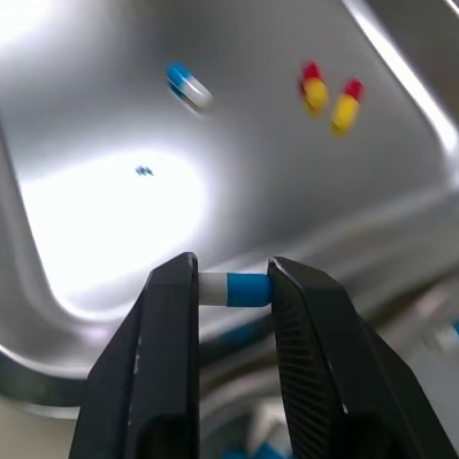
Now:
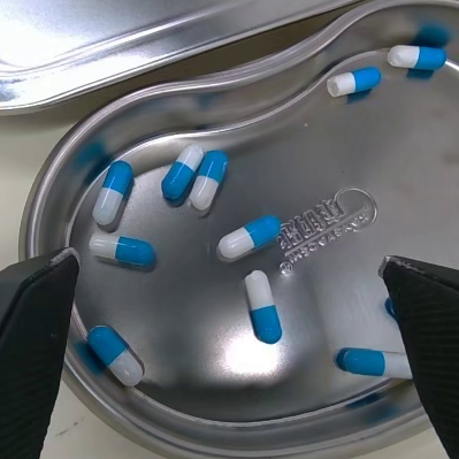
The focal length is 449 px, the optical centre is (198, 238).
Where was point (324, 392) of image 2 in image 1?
out of view
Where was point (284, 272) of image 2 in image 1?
out of view
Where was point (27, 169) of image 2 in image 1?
hidden
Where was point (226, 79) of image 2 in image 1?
hidden
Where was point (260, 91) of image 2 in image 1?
hidden
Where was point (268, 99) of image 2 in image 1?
hidden
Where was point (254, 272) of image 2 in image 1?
out of view
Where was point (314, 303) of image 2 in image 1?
out of view
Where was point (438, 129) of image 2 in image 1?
out of view
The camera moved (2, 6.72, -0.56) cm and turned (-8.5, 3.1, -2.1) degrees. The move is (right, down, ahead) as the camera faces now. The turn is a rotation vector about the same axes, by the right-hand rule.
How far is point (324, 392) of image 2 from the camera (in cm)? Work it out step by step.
Match in image 1: out of view, so can't triangulate
Depth: about 13.4 cm
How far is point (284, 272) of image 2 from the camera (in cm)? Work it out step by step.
Match in image 1: out of view, so can't triangulate
Depth: about 14.3 cm
